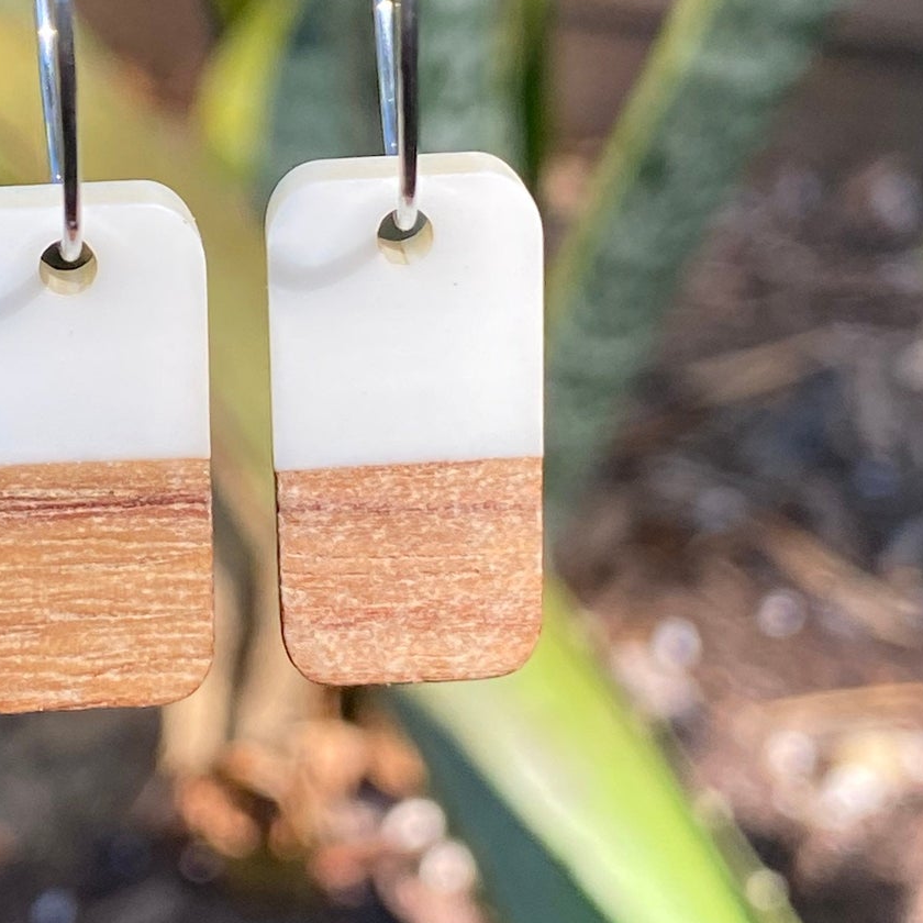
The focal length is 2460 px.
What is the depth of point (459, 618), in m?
0.111
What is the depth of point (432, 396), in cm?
10.9
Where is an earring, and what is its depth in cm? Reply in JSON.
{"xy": [73, 381], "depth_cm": 10.8}
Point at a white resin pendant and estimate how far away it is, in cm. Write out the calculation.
Position in the image: (407, 420)
Edges: (390, 162), (411, 678)
Apparent span = √((411 - 390)² + (678 - 162)²) = 516 px
True span ≈ 2.3 cm
Depth = focal length · true span / apparent span = 2460 · 2.3 / 516 = 11.0 cm
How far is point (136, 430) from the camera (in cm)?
10.8
